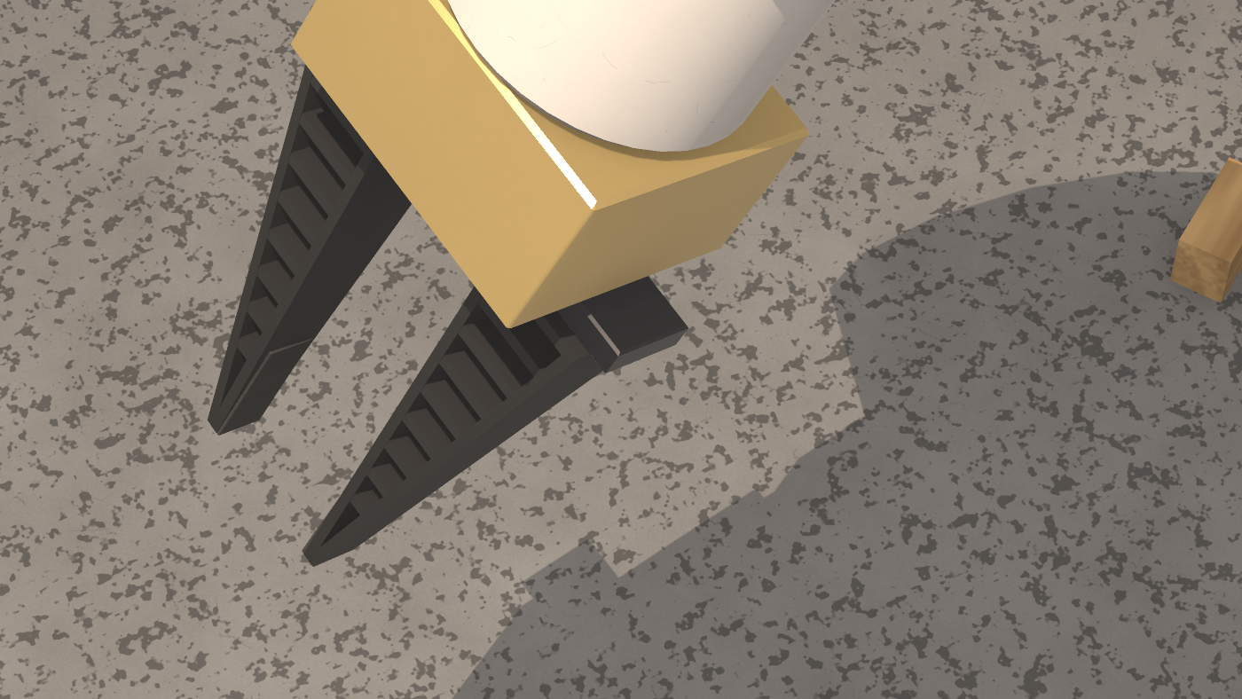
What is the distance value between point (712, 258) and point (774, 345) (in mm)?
42

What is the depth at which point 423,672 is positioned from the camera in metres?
0.994

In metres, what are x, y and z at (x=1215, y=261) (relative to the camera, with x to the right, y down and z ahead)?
(0.199, -0.029, 1.053)

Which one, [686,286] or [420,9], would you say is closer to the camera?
[420,9]

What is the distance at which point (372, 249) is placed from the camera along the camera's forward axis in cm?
60.2

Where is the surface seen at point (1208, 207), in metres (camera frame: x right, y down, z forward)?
(0.198, -0.048, 1.062)

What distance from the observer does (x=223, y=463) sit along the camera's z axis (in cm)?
103.9

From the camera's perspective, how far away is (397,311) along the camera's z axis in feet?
3.517

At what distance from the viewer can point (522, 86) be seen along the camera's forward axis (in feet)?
1.677

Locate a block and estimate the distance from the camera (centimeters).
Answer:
[1214, 239], 105.5 centimeters

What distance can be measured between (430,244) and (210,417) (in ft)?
1.510

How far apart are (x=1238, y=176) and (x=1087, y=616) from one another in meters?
0.170

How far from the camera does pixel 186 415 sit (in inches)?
41.33

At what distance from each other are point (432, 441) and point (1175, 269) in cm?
53.6

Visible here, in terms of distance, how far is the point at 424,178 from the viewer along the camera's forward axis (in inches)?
21.04

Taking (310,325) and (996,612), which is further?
(996,612)

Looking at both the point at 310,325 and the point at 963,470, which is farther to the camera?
the point at 963,470

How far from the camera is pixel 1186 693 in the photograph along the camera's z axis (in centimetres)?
98.6
